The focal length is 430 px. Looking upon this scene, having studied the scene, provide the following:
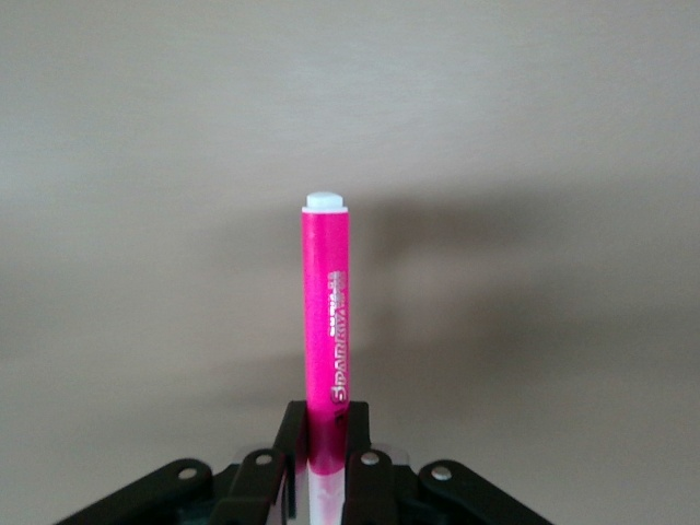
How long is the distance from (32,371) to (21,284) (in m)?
0.05

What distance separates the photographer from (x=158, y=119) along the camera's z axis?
197mm

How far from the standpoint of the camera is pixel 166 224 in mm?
210

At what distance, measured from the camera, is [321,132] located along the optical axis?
19.1 centimetres

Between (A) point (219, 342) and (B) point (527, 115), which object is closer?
(B) point (527, 115)

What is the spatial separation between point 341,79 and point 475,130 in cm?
6.2

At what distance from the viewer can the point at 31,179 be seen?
0.21m

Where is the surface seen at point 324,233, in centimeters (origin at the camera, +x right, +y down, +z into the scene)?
(-0.9, -1.0, 12.9)

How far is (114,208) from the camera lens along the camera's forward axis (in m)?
0.21

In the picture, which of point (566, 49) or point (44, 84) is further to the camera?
point (44, 84)

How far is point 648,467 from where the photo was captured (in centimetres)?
21.8

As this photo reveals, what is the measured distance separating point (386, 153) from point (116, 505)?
15.8 centimetres

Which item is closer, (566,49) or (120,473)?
(566,49)

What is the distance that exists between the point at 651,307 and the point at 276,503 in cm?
18.8

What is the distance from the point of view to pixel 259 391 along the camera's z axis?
0.23 m

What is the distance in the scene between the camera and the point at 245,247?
20.9 cm

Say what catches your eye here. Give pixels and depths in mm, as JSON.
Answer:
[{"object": "magenta-pink marker", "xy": [325, 307], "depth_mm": 134}]

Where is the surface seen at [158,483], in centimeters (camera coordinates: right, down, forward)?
(-4.9, 5.4, 10.5)
